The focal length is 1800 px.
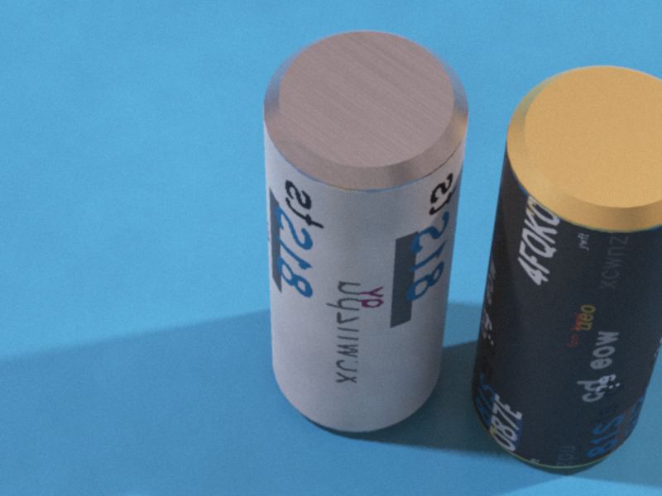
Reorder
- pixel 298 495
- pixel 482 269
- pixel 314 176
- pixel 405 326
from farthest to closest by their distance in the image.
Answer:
1. pixel 482 269
2. pixel 298 495
3. pixel 405 326
4. pixel 314 176

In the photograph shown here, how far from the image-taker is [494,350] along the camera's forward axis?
1.697 feet

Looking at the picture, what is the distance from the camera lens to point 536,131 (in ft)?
1.491

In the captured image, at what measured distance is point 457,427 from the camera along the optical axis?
558mm

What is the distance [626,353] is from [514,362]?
0.033 m

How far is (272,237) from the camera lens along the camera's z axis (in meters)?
0.496

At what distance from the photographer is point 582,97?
461 mm

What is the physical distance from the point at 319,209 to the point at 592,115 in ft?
0.241

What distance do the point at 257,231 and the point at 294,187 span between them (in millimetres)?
141

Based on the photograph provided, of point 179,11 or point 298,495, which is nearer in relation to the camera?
point 298,495

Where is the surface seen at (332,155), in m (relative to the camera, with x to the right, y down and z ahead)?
(0.000, -0.023, 0.450)

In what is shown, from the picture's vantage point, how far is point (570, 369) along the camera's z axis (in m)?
0.498

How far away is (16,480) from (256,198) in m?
0.128

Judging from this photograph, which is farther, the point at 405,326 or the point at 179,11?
the point at 179,11

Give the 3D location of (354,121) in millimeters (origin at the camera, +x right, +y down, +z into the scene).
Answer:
(6, -32, 456)

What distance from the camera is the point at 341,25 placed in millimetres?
652

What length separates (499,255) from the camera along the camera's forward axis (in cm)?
48.5
